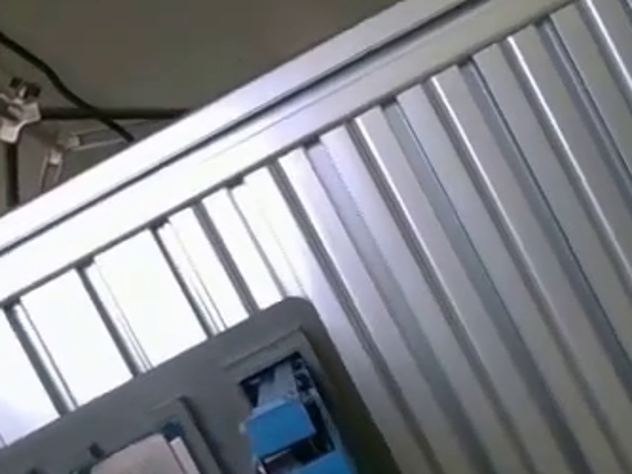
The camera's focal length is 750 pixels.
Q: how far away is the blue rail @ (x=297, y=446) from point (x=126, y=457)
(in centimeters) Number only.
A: 15.4
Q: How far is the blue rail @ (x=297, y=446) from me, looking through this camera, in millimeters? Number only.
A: 187
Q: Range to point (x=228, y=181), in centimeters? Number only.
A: 34.7
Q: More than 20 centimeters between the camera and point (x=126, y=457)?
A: yes
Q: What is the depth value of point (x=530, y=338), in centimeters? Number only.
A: 35.2
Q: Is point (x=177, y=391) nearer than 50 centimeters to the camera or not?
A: yes
